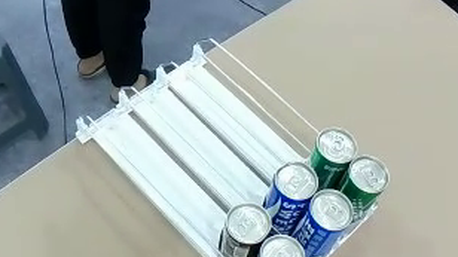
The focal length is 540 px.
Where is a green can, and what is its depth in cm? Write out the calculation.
Pixel: (366, 181)
Endpoints: (347, 175), (377, 197)
Apparent span = sqrt((377 - 347)^2 + (197 - 175)^2) = 37 px
Actual span ≈ 4.5 cm
Depth = focal length * actual span / apparent span = 540 * 4.5 / 37 = 65.7 cm
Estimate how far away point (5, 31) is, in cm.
200.5
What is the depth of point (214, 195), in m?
0.753
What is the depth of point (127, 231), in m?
0.717
